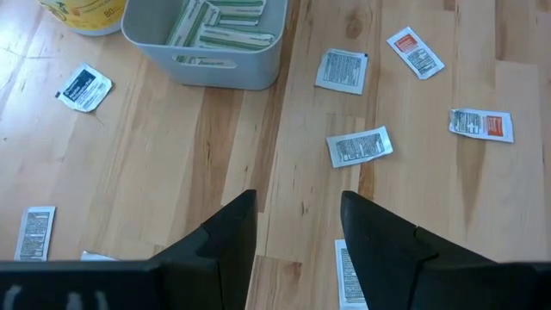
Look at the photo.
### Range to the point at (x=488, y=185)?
27.0 cm

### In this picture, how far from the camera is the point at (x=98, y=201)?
28.3 cm

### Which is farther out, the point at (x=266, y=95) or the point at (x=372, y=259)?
the point at (x=266, y=95)

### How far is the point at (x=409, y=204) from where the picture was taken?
26.9 cm

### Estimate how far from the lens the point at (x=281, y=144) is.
28.9 cm

